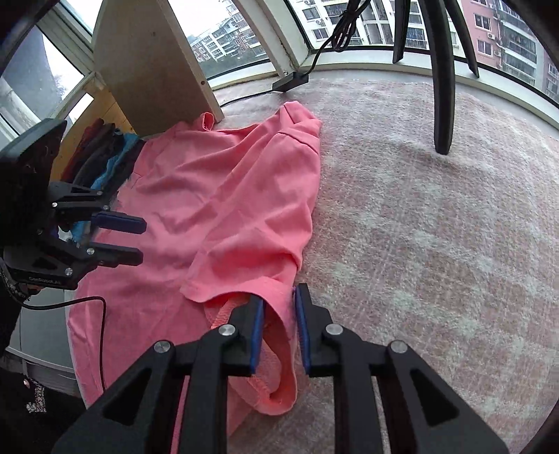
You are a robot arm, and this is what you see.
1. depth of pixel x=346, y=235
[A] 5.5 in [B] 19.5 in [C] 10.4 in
[A] 5.5 in
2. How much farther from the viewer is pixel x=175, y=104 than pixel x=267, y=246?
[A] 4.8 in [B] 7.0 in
[B] 7.0 in
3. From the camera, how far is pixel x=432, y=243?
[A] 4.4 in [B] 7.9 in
[A] 4.4 in
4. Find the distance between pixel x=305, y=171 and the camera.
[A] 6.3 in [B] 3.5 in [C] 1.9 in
[A] 6.3 in
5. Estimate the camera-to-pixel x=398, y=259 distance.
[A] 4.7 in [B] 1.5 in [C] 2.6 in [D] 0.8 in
[A] 4.7 in
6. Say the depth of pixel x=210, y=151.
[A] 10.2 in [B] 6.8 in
[A] 10.2 in
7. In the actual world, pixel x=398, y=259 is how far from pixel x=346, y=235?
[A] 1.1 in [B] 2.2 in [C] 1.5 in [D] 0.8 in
[C] 1.5 in
